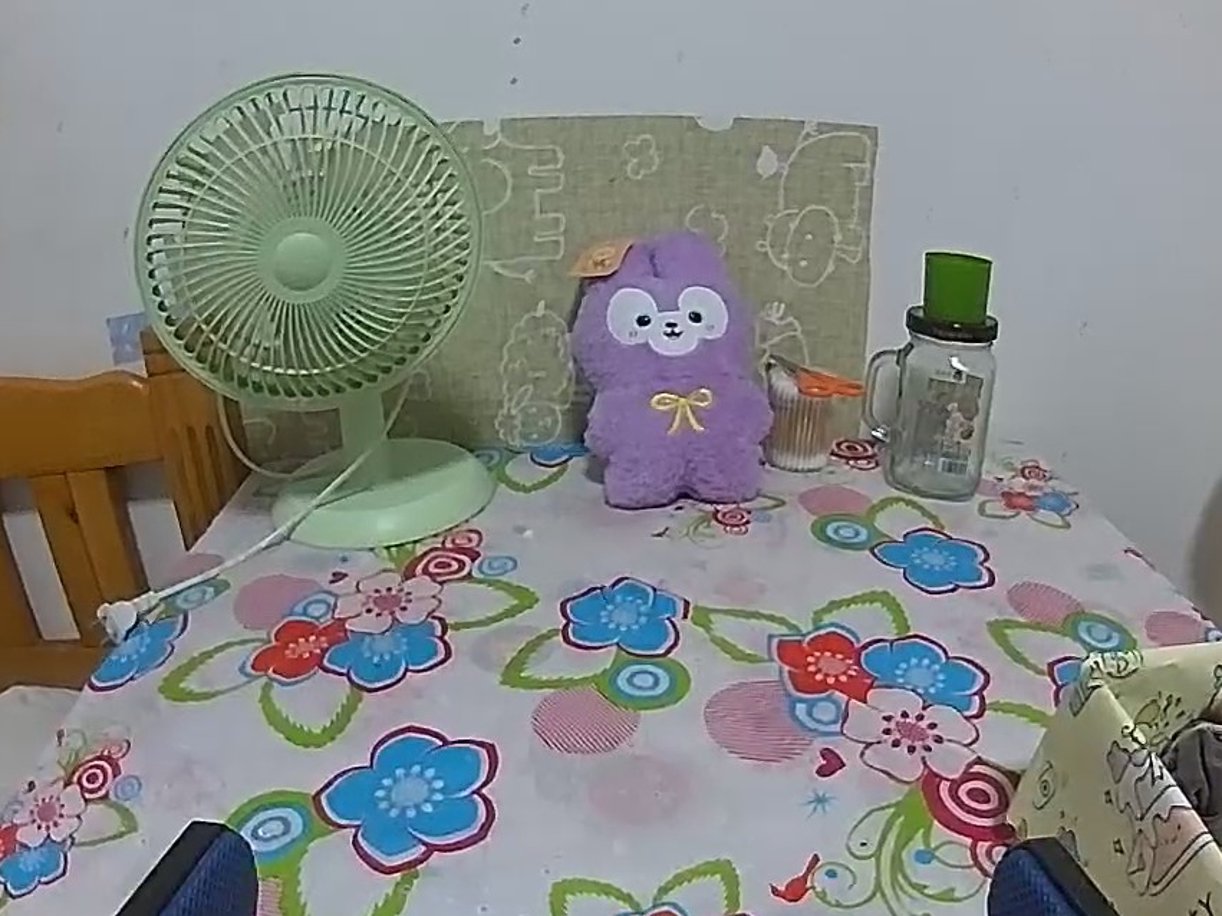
<question>Which direction, left or right as seen in the image, should the purple plush toy be nudged to get it closer to the green desk fan?</question>
<answer>left</answer>
<question>If this photo were cropped to just its left half, would most of the green desk fan survive the crop?</question>
<answer>yes</answer>
